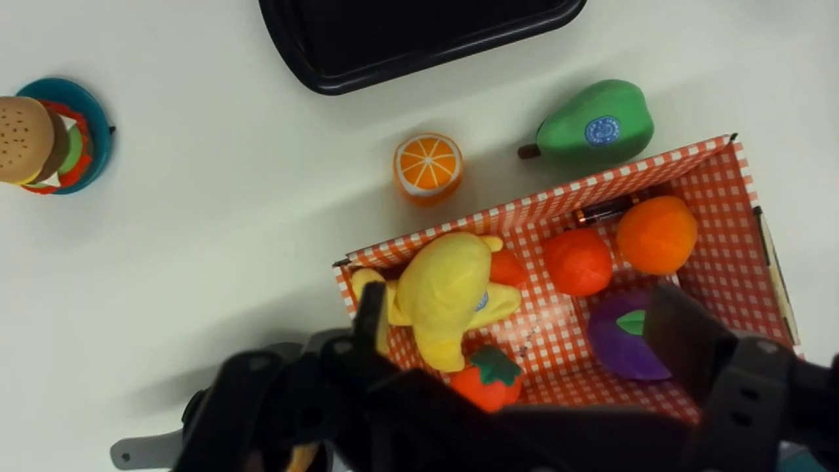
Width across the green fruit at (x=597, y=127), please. 74 mm
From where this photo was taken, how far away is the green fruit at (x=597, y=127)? 339 mm
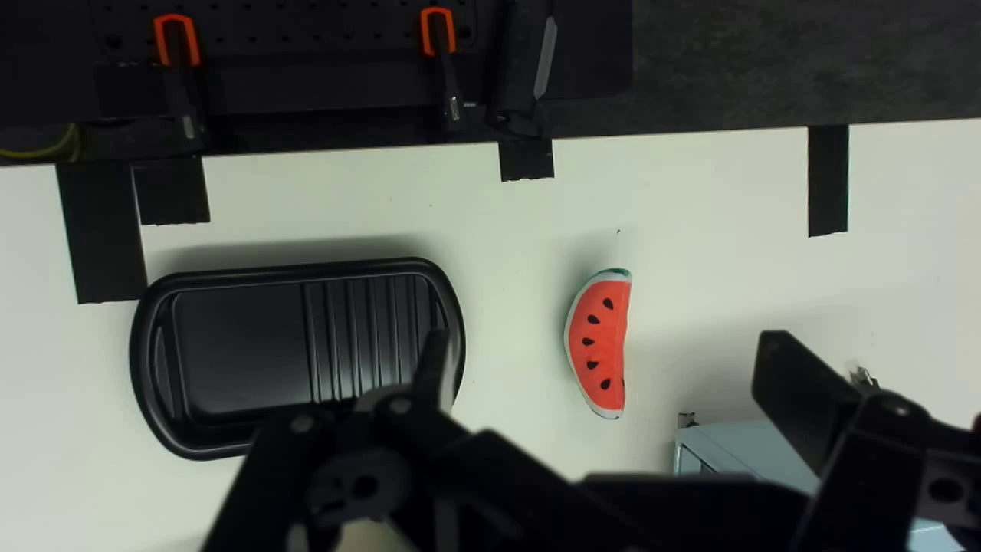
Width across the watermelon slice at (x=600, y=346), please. 53 mm
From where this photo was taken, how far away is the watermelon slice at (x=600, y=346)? 499 mm
